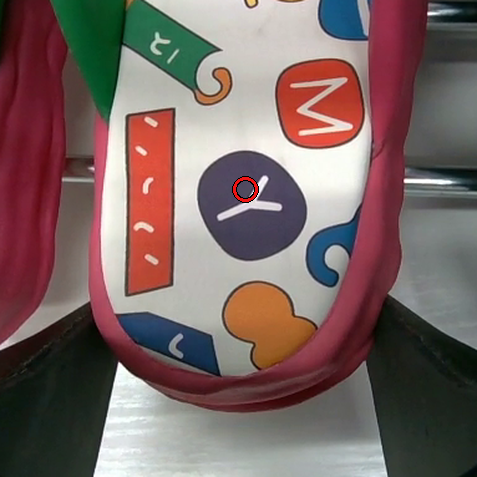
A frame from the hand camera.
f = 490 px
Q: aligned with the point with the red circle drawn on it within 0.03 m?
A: no
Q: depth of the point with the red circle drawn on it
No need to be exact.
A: roughly 0.11 m
